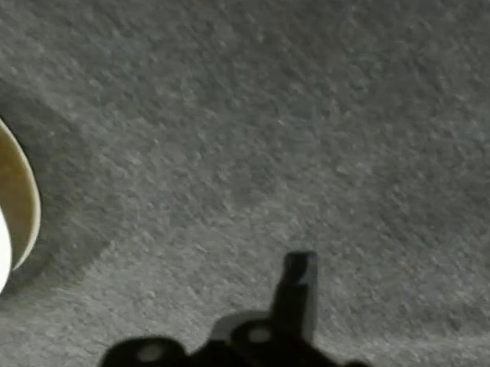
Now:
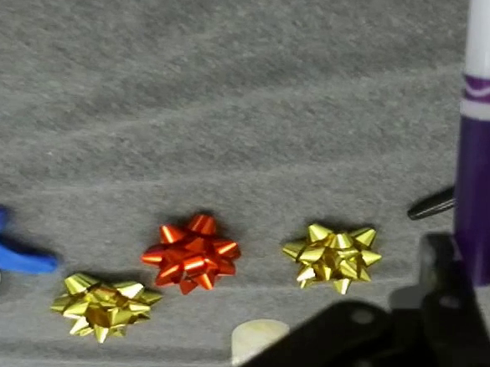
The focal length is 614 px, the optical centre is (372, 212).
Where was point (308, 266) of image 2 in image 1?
out of view
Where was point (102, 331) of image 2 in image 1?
out of view
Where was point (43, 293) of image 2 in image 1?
out of view
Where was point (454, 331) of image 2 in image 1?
on the gripper
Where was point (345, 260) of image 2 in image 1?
out of view
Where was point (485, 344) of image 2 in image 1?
on the gripper
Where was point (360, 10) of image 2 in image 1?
out of view
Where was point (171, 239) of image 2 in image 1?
out of view
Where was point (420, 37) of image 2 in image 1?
out of view
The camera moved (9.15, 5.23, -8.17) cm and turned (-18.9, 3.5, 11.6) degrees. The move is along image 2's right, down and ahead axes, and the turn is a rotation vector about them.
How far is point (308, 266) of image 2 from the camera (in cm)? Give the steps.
Same point in image 1: out of view, so can't triangulate
Depth by eye ≈ 46.7 cm
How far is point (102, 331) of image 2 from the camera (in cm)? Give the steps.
Same point in image 1: out of view, so can't triangulate
Depth by eye ≈ 47.4 cm
